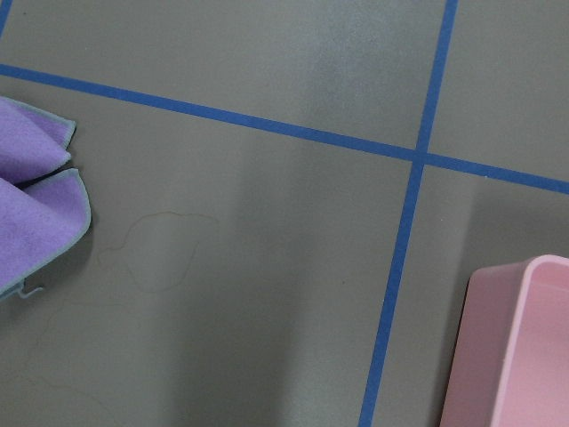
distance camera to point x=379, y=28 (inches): 14.3
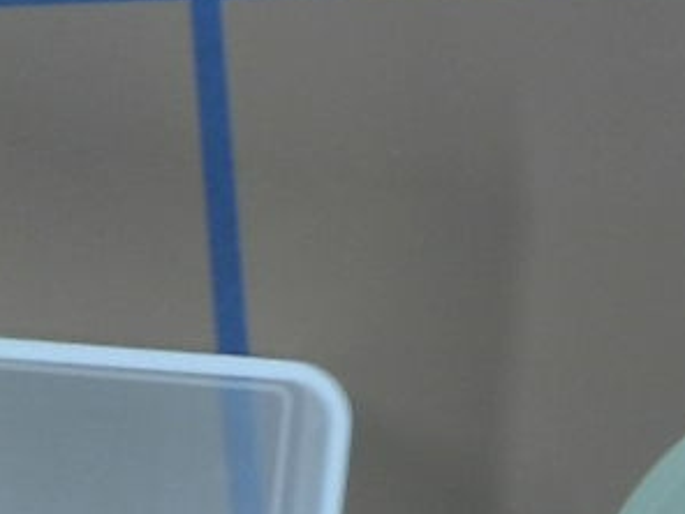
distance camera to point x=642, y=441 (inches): 13.6
